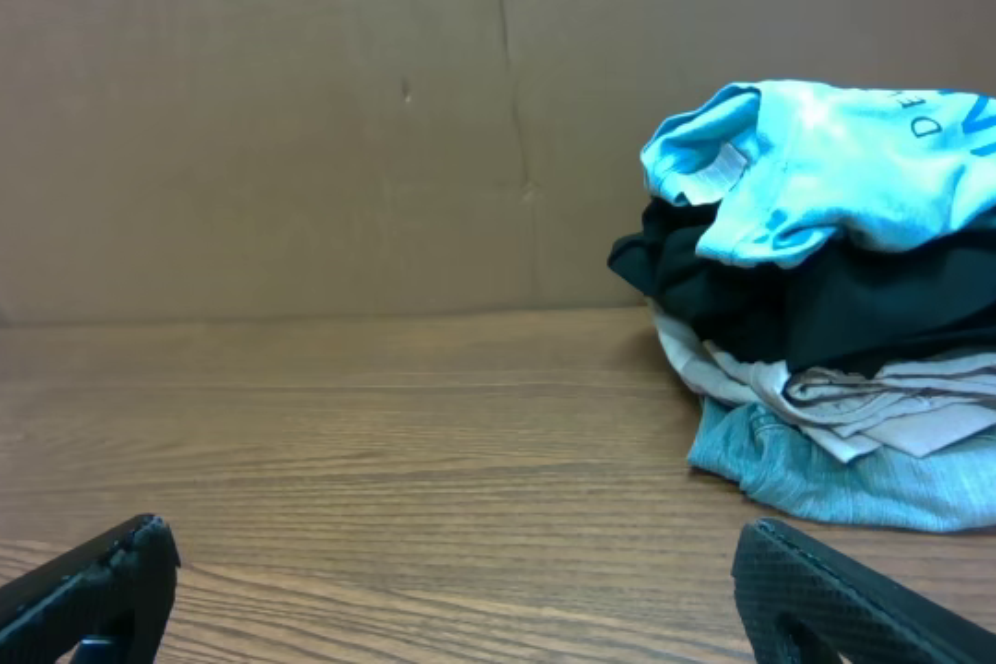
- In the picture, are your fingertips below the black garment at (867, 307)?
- yes
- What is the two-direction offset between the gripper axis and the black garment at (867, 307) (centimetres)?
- 20.0 centimeters right / 3.9 centimeters down
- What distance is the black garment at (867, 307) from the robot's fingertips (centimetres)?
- ~28.3 centimeters
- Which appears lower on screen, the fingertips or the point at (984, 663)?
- the point at (984, 663)
